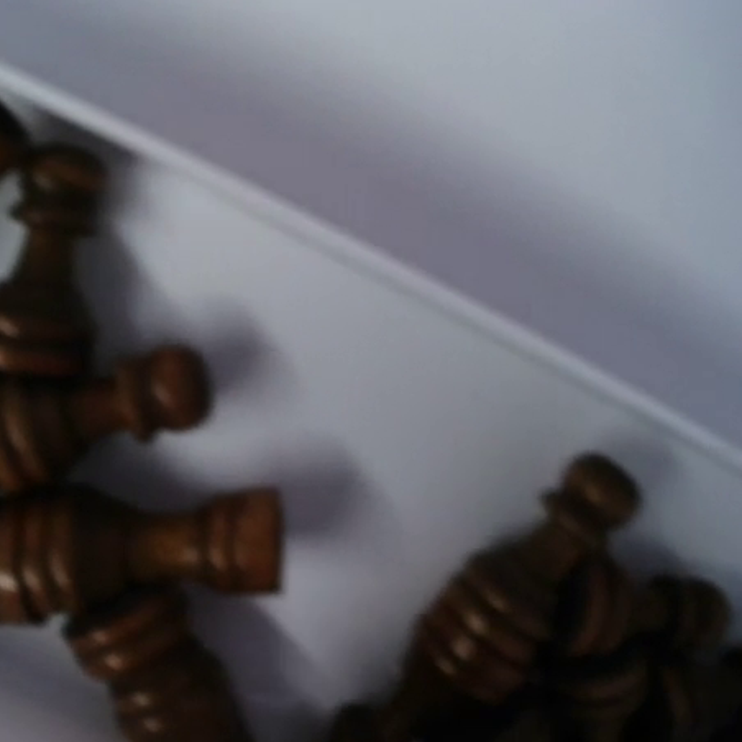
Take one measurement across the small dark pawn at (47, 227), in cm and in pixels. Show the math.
Physical span ≈ 2.7 cm
Opposite edges: (27, 373), (59, 145)
Apparent span = √((59 − 27)² + (373 − 145)²) = 230 px
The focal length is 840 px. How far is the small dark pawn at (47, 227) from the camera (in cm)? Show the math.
Depth = focal length × physical span ÷ apparent span = 840 × 2.7 ÷ 230 = 9.9 cm
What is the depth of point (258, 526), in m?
0.098
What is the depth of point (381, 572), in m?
0.113
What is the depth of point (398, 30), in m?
0.102
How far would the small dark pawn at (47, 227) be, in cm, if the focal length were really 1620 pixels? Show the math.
Depth = focal length × physical span ÷ apparent span = 1620 × 2.7 ÷ 230 = 19.0 cm
